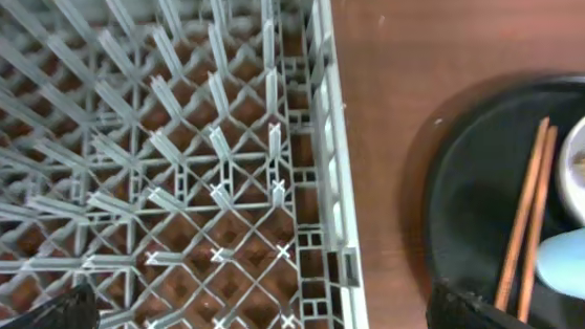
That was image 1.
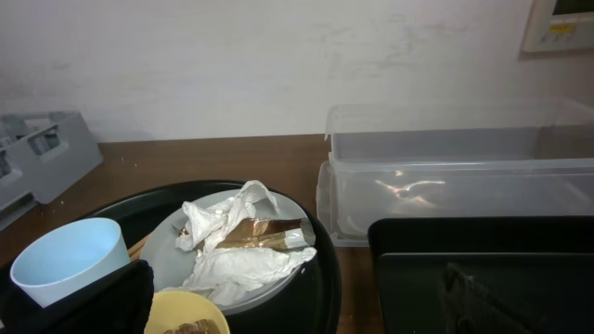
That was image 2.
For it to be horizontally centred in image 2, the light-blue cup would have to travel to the right.
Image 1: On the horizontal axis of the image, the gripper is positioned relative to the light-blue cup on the left.
